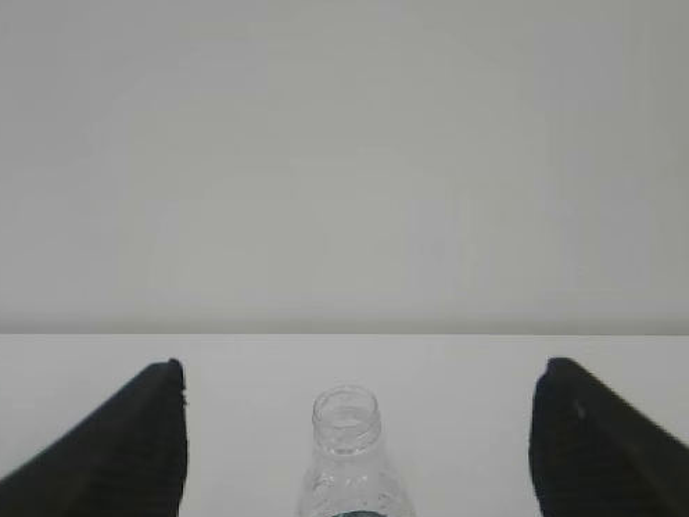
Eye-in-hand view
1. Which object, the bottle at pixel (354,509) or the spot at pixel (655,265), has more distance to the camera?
the spot at pixel (655,265)
